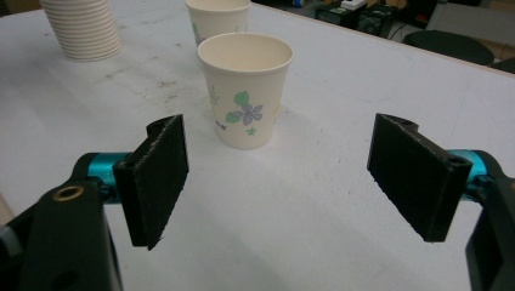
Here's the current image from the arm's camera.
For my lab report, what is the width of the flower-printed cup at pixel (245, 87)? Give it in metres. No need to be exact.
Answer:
0.06 m.
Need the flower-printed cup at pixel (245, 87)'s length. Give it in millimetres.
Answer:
99 mm.
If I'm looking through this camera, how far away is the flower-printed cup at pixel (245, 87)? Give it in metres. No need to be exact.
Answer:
0.19 m.
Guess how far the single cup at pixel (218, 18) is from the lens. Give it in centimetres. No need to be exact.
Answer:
27 cm.
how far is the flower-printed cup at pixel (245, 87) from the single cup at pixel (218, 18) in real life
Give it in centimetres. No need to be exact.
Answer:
13 cm.
